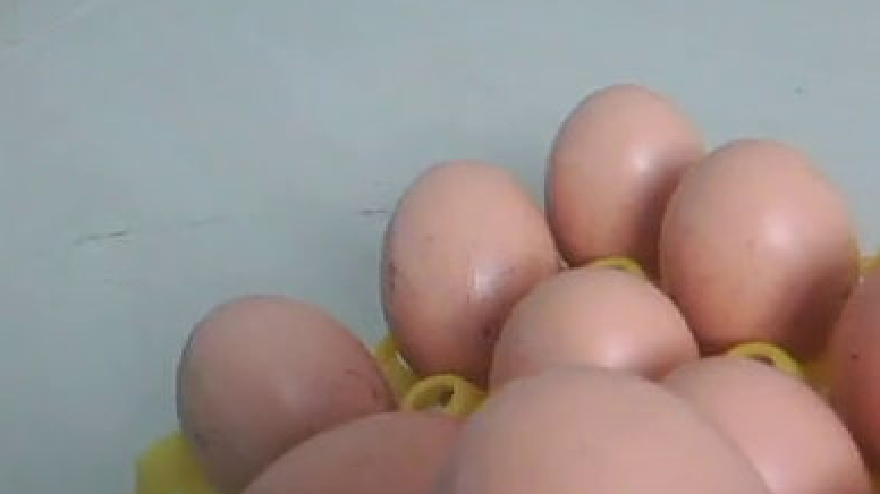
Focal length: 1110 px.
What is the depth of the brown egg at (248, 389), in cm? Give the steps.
Real size ~ 3.8 cm
Opposite edges: (181, 427), (349, 333)
Size in the image = sqrt((349 - 181)**2 + (427 - 333)**2) = 193 px
Depth = focal length * real size / size in the image = 1110 * 3.8 / 193 = 21.9 cm
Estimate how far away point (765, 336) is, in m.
0.222
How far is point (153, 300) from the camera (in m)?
0.393
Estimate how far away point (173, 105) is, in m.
0.516
